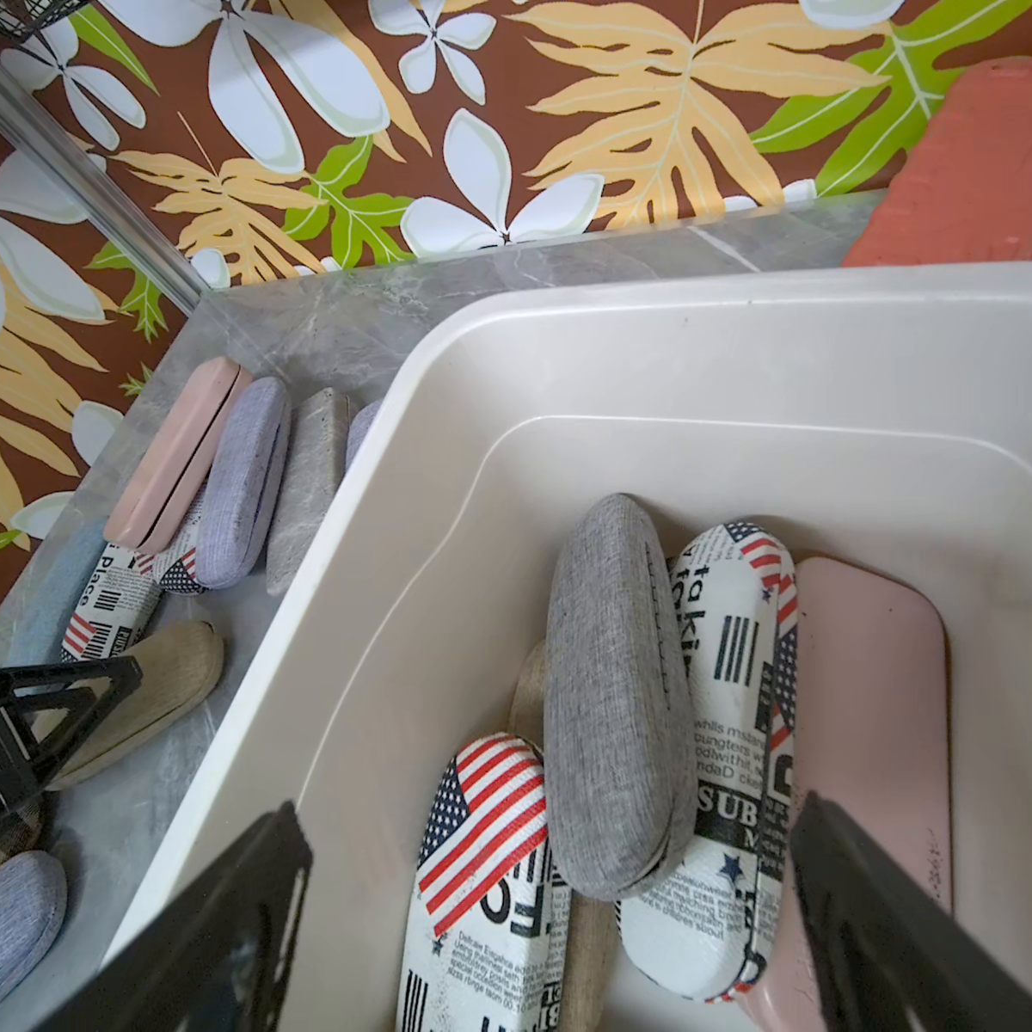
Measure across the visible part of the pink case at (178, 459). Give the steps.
Real span ≈ 15.8 cm
Edges: (129, 547), (233, 361)
Span in pixels = √((233 − 129)² + (547 − 361)²) = 213 px
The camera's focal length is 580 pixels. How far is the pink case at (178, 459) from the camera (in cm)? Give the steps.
Distance from the camera = focal length × real span / span in pixels = 580 × 15.8 / 213 = 43.0 cm
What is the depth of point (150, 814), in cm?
38.9
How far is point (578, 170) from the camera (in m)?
0.500
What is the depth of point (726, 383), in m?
0.206
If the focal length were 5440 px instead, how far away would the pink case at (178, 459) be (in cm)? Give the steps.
Distance from the camera = focal length × real span / span in pixels = 5440 × 15.8 / 213 = 403.5 cm
